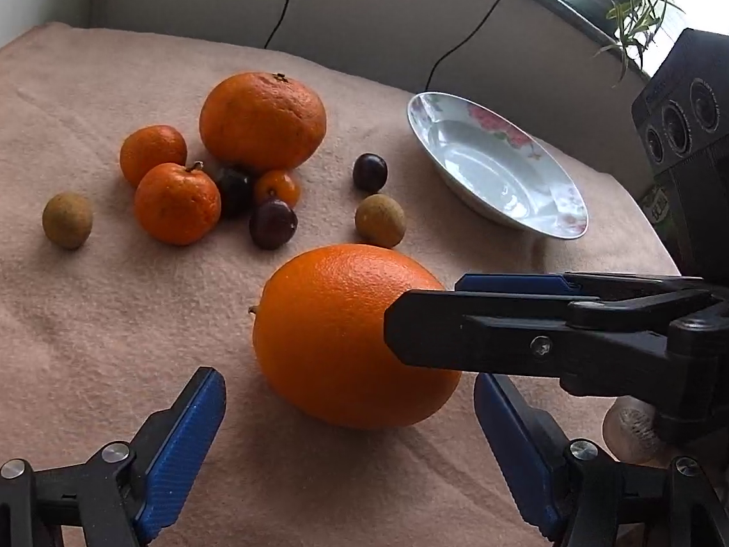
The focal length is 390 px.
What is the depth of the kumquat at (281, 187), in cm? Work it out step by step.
Physical size ≈ 2.5 cm
Edge pixels: (254, 186), (300, 189)
Apparent size = √((300 − 254)² + (189 − 186)²) = 46 px
Distance from the camera = focal length × physical size ÷ apparent size = 390 × 2.5 ÷ 46 = 21.2 cm
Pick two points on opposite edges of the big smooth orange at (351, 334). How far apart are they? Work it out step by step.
Physical size ≈ 6.3 cm
Edge pixels: (333, 245), (371, 429)
Apparent size = √((371 − 333)² + (429 − 245)²) = 188 px
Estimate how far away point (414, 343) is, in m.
0.096
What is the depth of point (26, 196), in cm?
15.2
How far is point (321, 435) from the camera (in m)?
0.140
